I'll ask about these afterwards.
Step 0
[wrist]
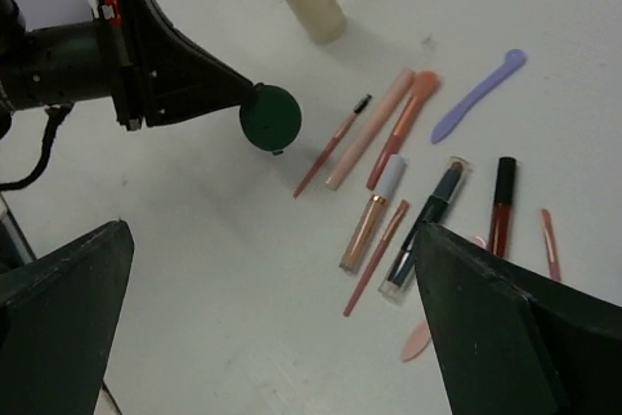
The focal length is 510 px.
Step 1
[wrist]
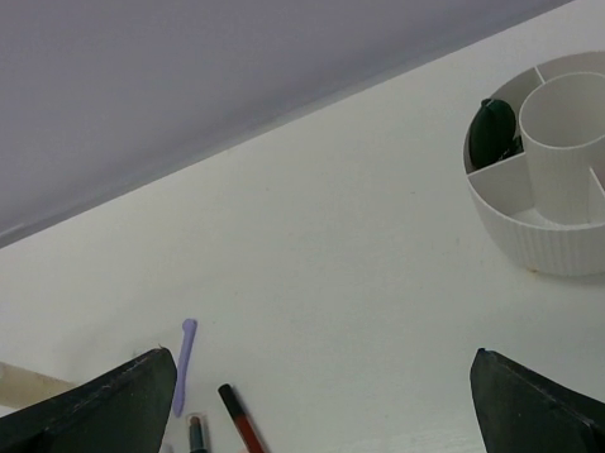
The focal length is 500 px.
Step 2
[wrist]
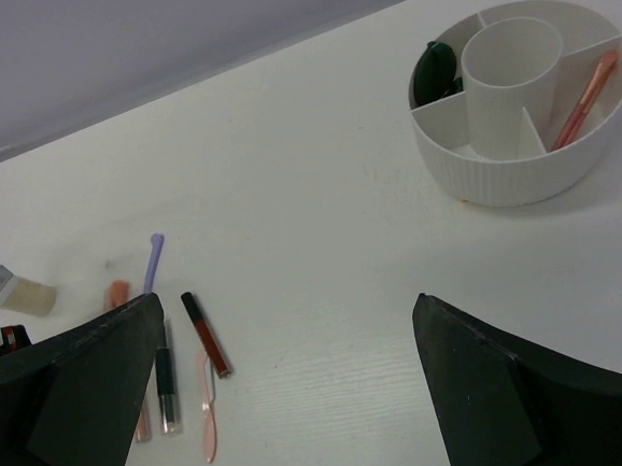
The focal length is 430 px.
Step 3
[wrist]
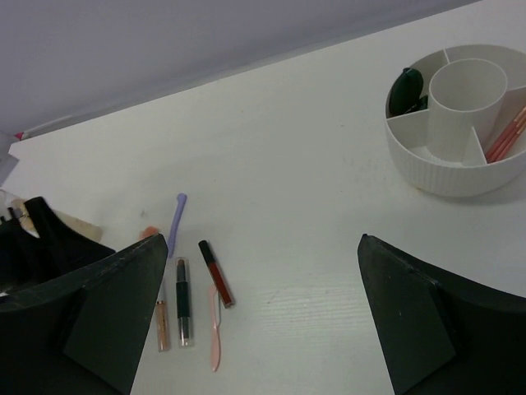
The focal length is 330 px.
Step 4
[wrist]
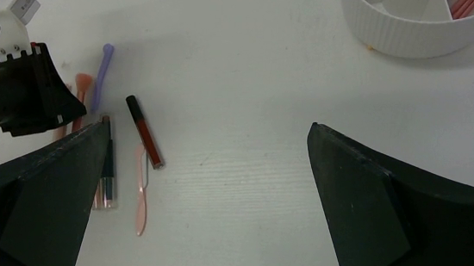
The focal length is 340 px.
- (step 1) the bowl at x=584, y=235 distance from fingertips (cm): 23.7
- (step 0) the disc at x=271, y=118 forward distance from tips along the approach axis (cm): 20.8
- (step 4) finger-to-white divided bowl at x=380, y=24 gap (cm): 23.8
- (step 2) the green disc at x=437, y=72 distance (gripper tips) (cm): 28.7
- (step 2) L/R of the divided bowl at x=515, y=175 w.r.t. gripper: right
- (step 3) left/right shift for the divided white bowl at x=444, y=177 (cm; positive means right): 17.8
